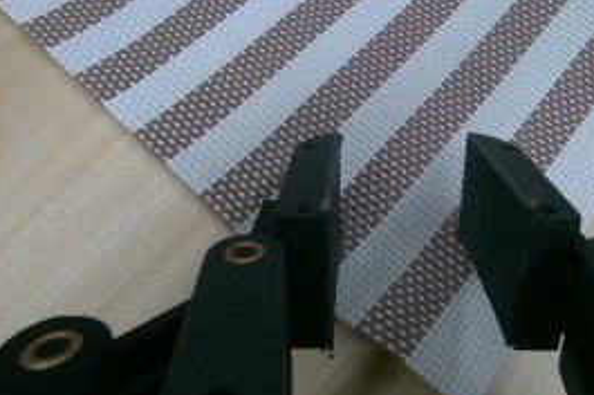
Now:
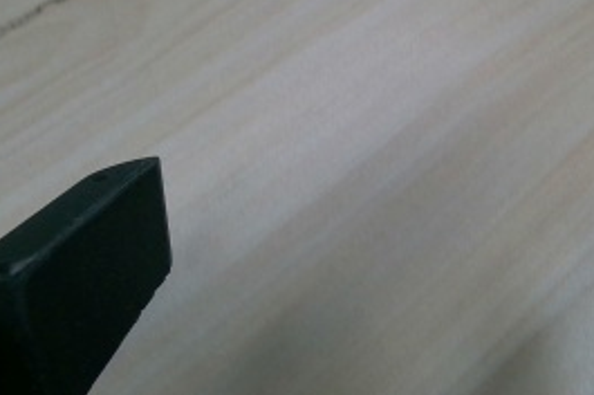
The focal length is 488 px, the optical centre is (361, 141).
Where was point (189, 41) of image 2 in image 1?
[69, 191]
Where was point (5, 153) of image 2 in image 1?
out of view
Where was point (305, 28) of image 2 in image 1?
[241, 155]
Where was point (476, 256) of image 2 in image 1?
out of view
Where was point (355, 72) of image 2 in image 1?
hidden
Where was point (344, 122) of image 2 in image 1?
hidden
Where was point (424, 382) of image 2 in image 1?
out of view
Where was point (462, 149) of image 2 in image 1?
[474, 341]
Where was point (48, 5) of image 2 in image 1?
out of view
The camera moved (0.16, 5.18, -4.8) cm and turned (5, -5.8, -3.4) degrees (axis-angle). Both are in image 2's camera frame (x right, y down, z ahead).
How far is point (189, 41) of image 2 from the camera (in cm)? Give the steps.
Same point in image 1: (69, 191)
Lens distortion: small
Corrected for the turn = (69, 191) rotated by (-5, 5.8, 3.4) degrees = (126, 215)
Shift in y = 215 − 41 = 174 px
Pixels from centre = 215 − 141 = 74 px
Depth = (focal length × move down − pixels from centre × move ahead) ÷ shift = (488 × 5.18 − 74 × (-4.8)) ÷ 174 = (2527.84 − (-355.2)) ÷ 174 = 2883.04 ÷ 174 = 16.6 cm
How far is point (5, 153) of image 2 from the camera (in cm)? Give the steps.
Same point in image 1: out of view, so can't triangulate
Depth by eye ≈ 14.4 cm
